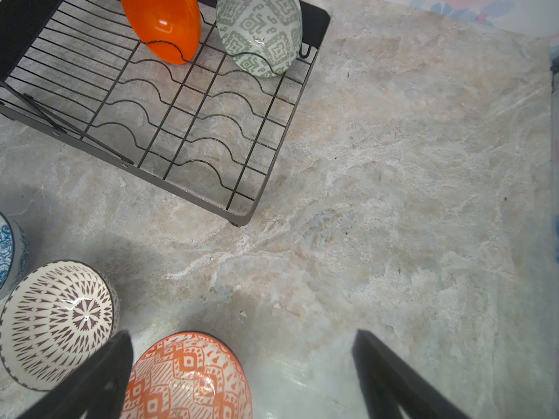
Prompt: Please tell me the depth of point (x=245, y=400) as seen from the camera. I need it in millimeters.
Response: It's about 204 mm away.

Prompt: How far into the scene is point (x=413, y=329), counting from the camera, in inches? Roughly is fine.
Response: The depth is 12 in.

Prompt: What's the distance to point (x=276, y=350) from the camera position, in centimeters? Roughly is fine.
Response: About 28 cm.

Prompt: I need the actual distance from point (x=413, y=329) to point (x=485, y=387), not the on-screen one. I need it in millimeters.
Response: Roughly 94 mm.

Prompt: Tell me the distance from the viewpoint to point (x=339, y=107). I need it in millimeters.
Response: Maybe 372 mm.

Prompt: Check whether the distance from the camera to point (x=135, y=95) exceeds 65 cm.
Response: no

